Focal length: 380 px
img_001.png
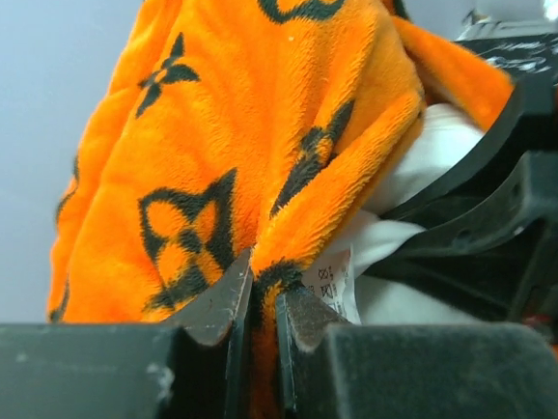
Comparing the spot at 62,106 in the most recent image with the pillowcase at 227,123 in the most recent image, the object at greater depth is the spot at 62,106 in the most recent image.
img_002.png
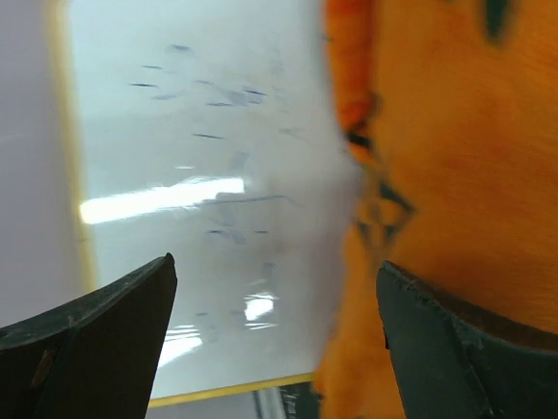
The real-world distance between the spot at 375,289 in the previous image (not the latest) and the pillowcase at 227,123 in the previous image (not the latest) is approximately 4 in.
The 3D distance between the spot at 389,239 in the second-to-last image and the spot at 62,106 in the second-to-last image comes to 19 in.
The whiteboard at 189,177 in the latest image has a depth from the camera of 10 in.
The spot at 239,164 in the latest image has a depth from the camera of 11 in.
